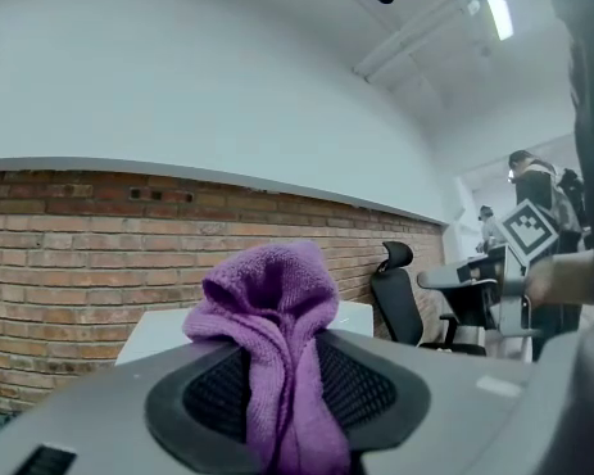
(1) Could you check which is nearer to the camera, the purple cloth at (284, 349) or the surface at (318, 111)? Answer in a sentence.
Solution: That's the purple cloth at (284, 349).
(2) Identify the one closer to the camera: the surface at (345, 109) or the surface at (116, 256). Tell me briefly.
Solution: Going with the surface at (116, 256).
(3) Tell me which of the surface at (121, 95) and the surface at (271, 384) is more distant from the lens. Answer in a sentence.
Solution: The surface at (121, 95) is further away.
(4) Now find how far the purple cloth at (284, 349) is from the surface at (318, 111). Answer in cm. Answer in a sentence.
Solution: My estimate is 118.7 centimeters.
